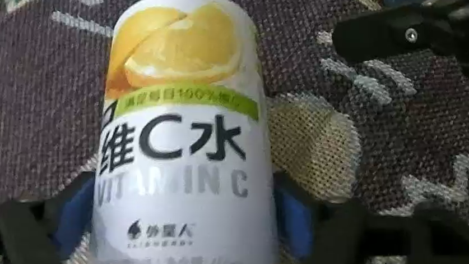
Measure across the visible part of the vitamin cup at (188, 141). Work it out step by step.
Physical size ≈ 5.4 cm
Edges: (98, 145), (269, 139)
Size in pixels = √((269 - 98)² + (145 - 139)²) = 171 px
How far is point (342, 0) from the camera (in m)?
0.210
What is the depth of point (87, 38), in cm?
22.8
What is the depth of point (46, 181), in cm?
18.2
